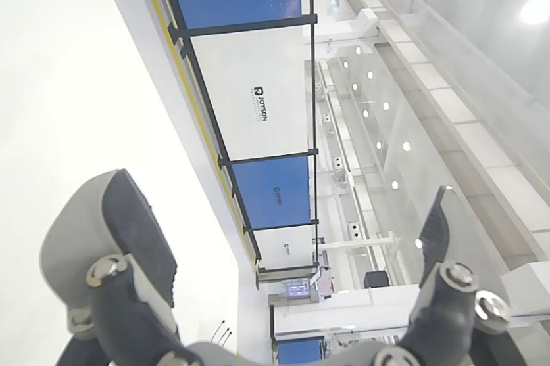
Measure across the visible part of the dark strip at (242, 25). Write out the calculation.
True size ~ 103.5 cm
Endpoints: (173, 33), (317, 18)
Size in pixels = sqrt((317 - 173)**2 + (33 - 18)**2) = 145 px
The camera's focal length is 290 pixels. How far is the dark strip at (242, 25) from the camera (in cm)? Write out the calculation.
Distance from the camera = focal length * true size / size in pixels = 290 * 103.5 / 145 = 207.0 cm
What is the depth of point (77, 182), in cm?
29.0
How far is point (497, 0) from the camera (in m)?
3.950
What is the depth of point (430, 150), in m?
5.148
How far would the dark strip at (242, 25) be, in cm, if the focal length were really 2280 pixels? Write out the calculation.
Distance from the camera = focal length * true size / size in pixels = 2280 * 103.5 / 145 = 1627.4 cm
